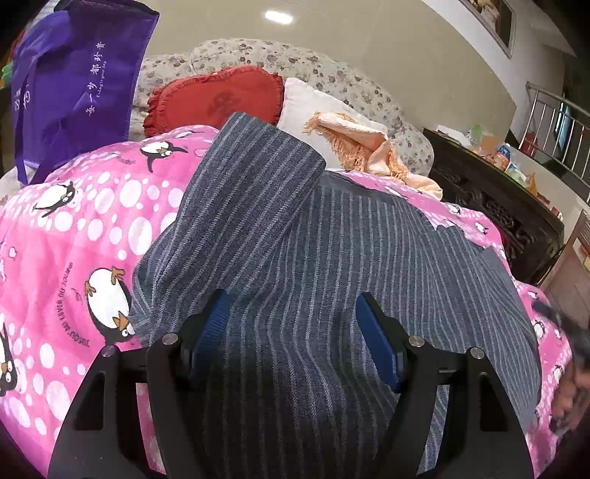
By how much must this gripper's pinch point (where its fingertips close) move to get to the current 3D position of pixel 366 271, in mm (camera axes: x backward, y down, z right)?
(-25, -13, 54)

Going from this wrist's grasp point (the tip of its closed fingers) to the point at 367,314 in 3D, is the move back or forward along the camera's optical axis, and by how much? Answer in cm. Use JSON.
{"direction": "back", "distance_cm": 3.3}

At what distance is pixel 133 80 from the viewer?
0.278 m

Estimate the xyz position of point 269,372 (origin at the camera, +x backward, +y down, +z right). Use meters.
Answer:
(-0.091, 0.060, -0.010)

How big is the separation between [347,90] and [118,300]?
2.919 ft

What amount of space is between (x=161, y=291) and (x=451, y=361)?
0.430 ft

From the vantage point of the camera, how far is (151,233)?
5.00 inches

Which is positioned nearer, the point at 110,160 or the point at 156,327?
the point at 156,327

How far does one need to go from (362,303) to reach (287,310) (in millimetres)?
43

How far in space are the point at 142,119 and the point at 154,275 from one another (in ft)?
2.231

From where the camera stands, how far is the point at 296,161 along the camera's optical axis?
0.136 metres

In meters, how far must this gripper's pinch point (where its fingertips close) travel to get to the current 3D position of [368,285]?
0.058

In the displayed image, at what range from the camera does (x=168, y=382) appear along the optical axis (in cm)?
5.1

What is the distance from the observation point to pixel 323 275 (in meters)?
0.146

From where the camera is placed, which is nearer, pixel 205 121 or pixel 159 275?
pixel 159 275

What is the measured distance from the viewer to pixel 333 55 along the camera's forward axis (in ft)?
2.379

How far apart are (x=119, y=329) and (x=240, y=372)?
75 millimetres

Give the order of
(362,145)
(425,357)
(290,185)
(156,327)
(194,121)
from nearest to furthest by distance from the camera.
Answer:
1. (425,357)
2. (156,327)
3. (290,185)
4. (194,121)
5. (362,145)

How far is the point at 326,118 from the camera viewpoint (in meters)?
0.548

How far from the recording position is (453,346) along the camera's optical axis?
12.8cm

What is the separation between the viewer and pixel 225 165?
11.9cm

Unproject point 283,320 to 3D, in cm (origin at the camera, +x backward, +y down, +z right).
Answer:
(-12.0, 4.4, -0.4)

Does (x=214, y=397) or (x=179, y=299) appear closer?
(x=214, y=397)

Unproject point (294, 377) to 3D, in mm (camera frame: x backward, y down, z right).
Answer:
(-91, 62, 1)

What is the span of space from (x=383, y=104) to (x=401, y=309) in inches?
35.15

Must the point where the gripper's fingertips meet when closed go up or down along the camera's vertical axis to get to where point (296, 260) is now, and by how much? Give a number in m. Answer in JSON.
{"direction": "up", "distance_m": 0.022}

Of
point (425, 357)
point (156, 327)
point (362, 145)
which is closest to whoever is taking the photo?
point (425, 357)
